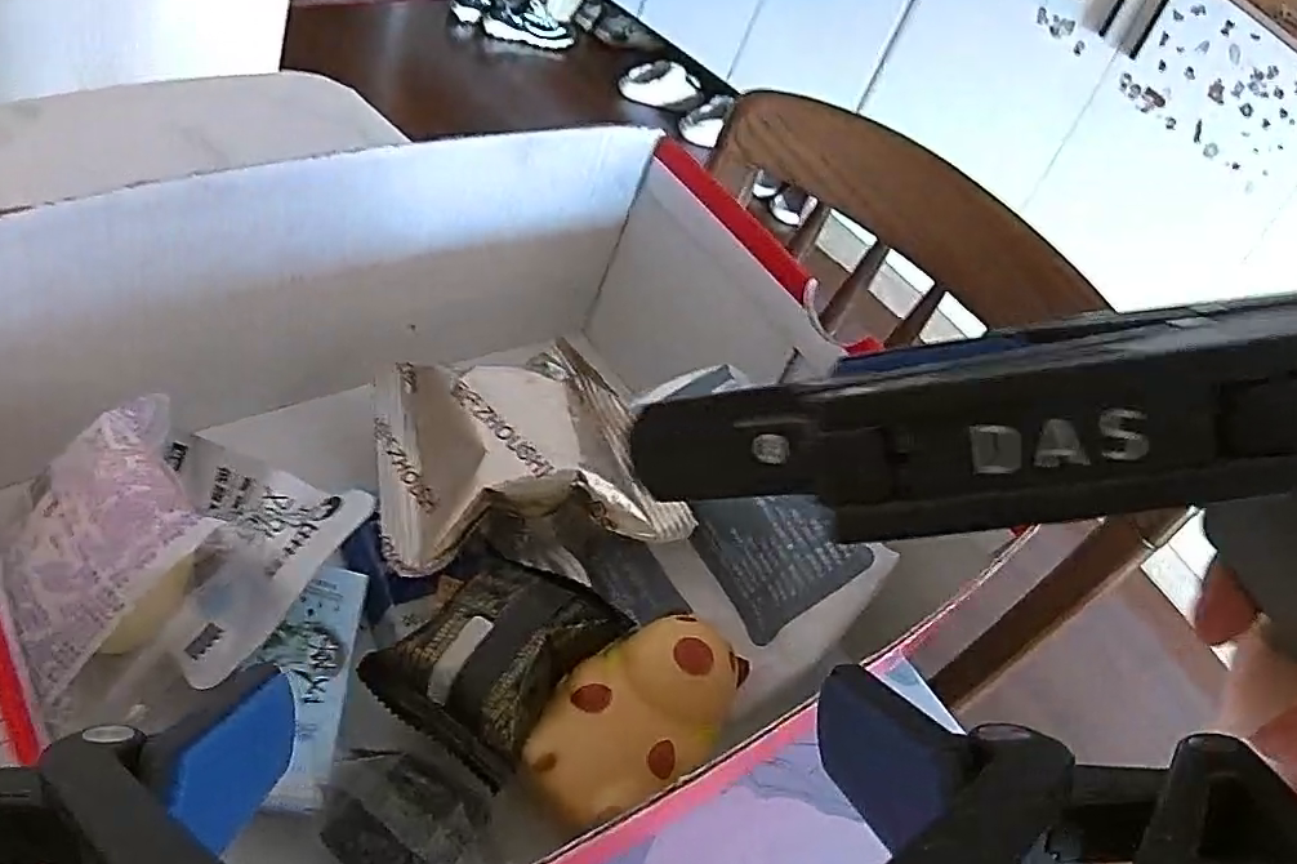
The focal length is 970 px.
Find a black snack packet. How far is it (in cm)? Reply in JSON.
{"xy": [477, 673], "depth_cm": 25.6}
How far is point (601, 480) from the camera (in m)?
0.315
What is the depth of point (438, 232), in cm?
32.4
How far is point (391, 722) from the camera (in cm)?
26.8
